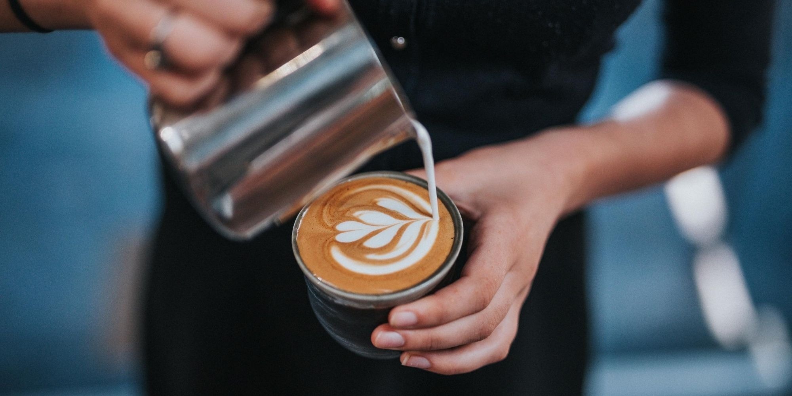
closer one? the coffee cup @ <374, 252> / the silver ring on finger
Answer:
silver ring on finger
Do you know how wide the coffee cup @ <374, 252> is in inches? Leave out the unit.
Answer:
3.5
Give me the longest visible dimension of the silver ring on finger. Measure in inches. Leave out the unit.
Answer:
0.9
